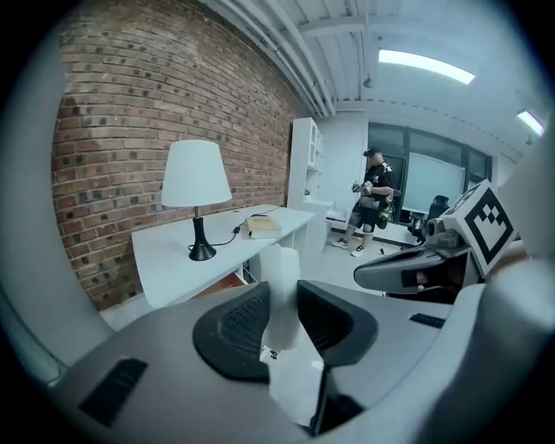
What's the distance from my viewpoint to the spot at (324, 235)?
Around 177.7 centimetres.

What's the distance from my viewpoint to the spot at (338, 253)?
Around 194.5 centimetres.

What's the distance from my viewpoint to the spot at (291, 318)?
Around 9.9 centimetres.

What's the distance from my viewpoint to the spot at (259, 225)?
Around 64.6 centimetres.

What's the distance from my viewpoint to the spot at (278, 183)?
Around 171.8 centimetres.

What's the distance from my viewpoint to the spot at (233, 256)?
Around 44.6 centimetres.

